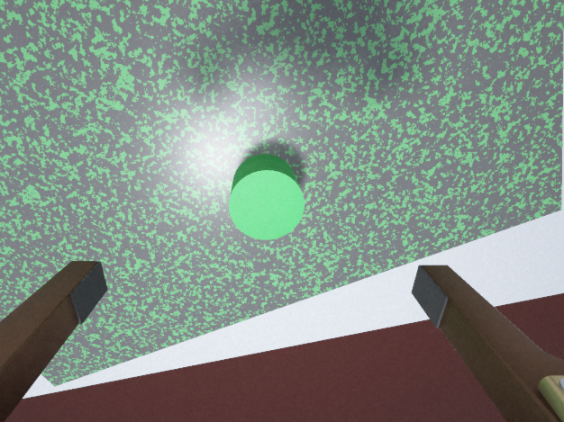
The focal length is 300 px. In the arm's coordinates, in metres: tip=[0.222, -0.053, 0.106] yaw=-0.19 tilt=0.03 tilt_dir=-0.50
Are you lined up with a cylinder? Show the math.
Cylinder: pixel (266, 198)
Spot straight below the gripper: (255, 152)
Gap right in the picture ≈ 0.007 m
Gap up in the picture ≈ -0.020 m
Picture right, in the arm's axes = (cos(yaw), sin(yaw)) = (cos(-0.19), sin(-0.19)) = (0.982, -0.189)
Picture up, in the arm's axes = (-sin(yaw), cos(yaw)) = (0.189, 0.982)
Move = gap right × picture right + gap up × picture up = 0.007 × (0.982, -0.189) + (-0.020) × (0.189, 0.982) = (0.003, -0.021) m
Goal = tip + move = (0.222, -0.053) + (0.003, -0.021) = (0.225, -0.074) m
Length of the move = √(0.003² + (-0.021)²) = 0.021 m
Lined up (within 0.02 m)? 0.021 ≥ 0.02, so no
